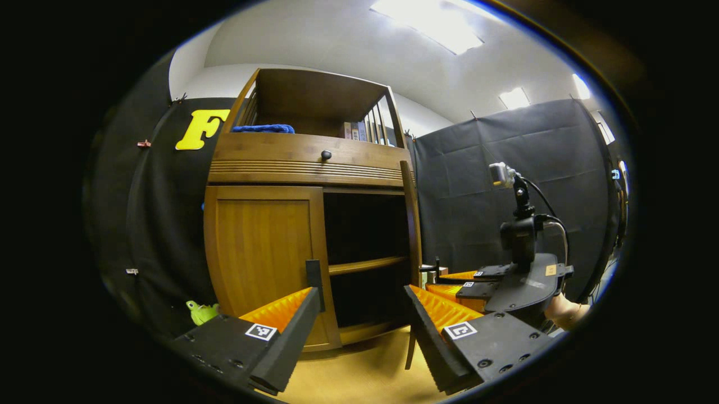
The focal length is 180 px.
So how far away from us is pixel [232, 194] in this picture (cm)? About 32.2 centimeters
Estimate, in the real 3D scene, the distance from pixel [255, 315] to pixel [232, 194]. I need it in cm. About 33.4 centimeters
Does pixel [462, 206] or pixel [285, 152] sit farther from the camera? Pixel [462, 206]
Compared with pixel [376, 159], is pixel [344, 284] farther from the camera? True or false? True
